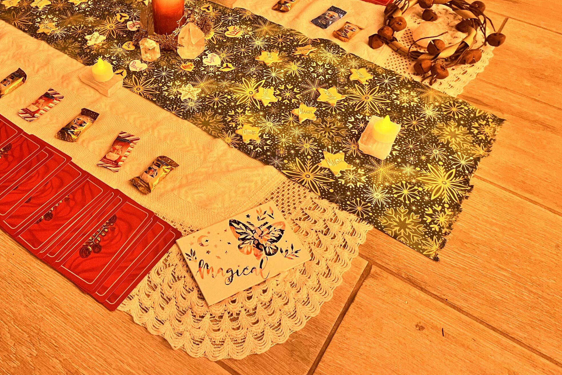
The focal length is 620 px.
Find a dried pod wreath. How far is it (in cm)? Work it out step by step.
Location: (438, 47)
Opposite edges: (372, 35), (503, 39)
Size in the image = √((503 - 372)² + (39 - 35)²) = 131 px
Real size ≈ 23.8 cm
Distance = focal length · real size / size in the image = 620 · 23.8 / 131 = 112.6 cm
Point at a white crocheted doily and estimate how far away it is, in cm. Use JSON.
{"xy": [171, 277], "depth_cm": 84.5}
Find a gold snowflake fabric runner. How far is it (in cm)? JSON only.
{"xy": [250, 85], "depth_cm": 108.2}
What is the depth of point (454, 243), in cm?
87.9
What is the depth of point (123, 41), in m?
1.166
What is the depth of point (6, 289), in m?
0.850
